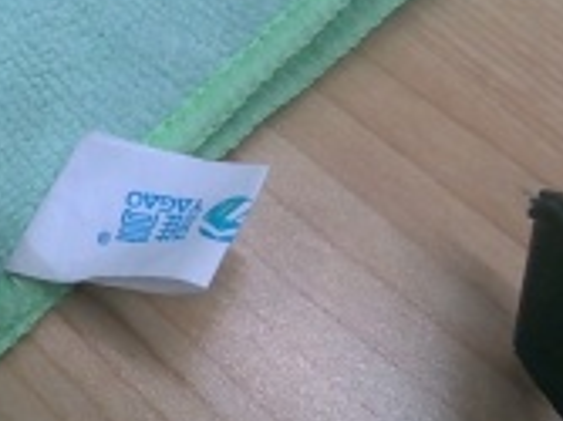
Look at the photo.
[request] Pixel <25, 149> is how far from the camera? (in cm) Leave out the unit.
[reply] 10.9
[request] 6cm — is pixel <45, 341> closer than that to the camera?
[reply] nope
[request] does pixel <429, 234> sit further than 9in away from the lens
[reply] nope
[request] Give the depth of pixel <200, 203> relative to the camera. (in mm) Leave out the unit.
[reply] 91
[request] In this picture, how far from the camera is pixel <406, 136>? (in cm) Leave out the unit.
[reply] 12.2
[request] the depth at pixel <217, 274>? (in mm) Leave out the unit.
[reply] 108
